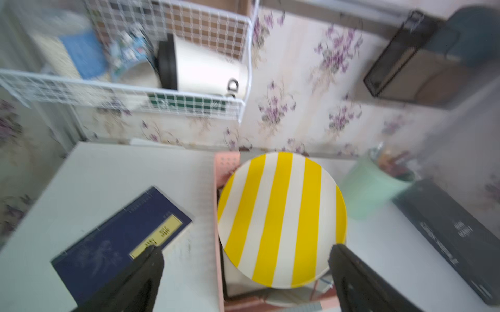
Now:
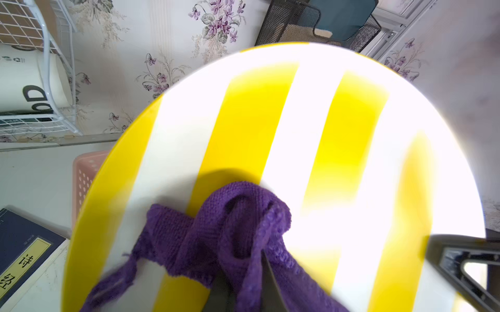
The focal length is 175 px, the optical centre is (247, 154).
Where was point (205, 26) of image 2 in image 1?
[324, 58]
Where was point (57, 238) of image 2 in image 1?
[186, 218]
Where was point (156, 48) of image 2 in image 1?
[280, 76]
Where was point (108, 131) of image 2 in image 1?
[218, 144]
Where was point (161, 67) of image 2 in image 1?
[277, 91]
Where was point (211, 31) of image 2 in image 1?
[327, 63]
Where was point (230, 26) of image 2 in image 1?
[344, 59]
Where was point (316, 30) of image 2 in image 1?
[448, 56]
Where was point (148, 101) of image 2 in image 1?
[257, 120]
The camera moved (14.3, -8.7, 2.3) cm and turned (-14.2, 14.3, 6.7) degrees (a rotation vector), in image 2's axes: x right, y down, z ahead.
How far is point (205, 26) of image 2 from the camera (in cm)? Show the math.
In image 1: (324, 58)
Lens distortion: small, but non-square pixels can throw off triangulation
Depth by eye ≈ 38.0 cm
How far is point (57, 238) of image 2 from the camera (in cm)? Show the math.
In image 1: (186, 218)
Lens distortion: small
With the camera's turn undone = (186, 218) rotated by (14.2, -14.3, -6.7) degrees = (144, 186)
Disparity in x = 144 − 57 = 87 px
Pixels from centre = 144 − 247 = -103 px
Depth = (focal length × move right − pixels from centre × move ahead) ÷ disparity = (175 × 14.3 − (-103) × 2.3) ÷ 87 = (2502.5 − (-236.9)) ÷ 87 = 2739.4 ÷ 87 = 31.5 cm
